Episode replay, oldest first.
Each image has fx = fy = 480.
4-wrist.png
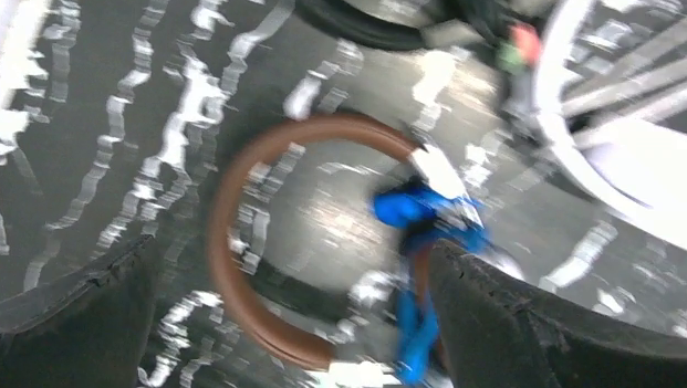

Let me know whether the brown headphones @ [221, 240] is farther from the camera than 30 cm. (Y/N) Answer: N
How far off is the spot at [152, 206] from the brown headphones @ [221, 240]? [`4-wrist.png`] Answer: 5.9 cm
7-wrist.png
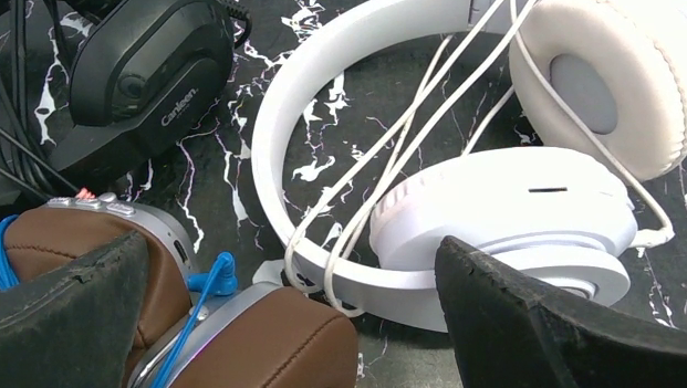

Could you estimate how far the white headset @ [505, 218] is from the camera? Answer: 14.9 cm
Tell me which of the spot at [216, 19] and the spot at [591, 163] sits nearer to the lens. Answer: the spot at [591, 163]
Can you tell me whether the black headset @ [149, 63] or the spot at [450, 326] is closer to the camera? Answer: the spot at [450, 326]
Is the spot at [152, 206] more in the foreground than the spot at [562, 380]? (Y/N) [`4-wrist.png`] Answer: N
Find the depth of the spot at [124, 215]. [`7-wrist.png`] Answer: 16.4 cm
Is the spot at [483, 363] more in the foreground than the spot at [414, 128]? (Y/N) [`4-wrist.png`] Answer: Y
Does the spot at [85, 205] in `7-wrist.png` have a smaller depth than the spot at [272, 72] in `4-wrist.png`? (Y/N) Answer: Y
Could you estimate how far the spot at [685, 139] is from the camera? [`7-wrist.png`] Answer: 18.4 cm
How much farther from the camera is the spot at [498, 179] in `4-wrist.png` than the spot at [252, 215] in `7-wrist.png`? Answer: 6.7 cm
